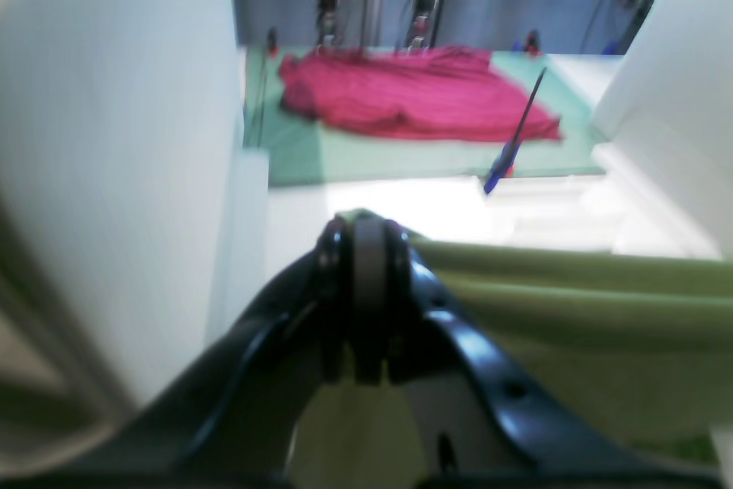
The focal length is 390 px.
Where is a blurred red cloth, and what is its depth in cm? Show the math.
Position in the image: (410, 94)
Edges: (283, 87), (528, 97)
Span in the image = sqrt((528 - 283)^2 + (97 - 87)^2) = 245 px
Real span: about 62.7 cm
Distance = focal length * real span / span in the image = 390 * 62.7 / 245 = 99.8 cm
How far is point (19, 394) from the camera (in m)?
0.52
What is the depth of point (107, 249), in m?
0.20
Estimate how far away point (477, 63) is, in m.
1.12
